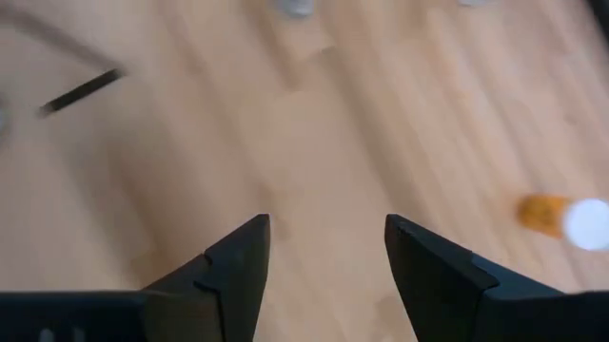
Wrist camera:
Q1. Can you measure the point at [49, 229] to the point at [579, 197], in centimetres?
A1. 58.0 cm

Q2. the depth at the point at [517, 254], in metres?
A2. 0.333 m

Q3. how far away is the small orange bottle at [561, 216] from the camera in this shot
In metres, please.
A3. 0.272 m

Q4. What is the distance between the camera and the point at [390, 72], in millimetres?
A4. 328 mm

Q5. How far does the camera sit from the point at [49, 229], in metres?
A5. 0.335 m

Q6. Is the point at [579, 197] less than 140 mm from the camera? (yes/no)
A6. No

